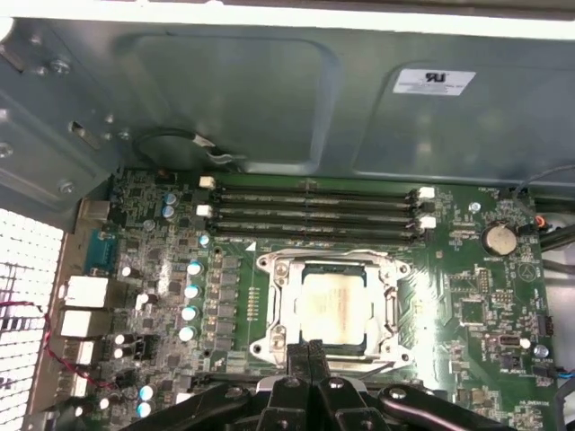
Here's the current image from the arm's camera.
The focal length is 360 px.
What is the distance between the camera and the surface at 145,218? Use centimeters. about 24.9 cm
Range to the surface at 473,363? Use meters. about 0.224 m
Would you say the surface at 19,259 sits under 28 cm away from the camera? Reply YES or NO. YES
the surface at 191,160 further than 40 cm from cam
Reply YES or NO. NO
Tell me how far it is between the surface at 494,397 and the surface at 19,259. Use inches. about 11.1 in
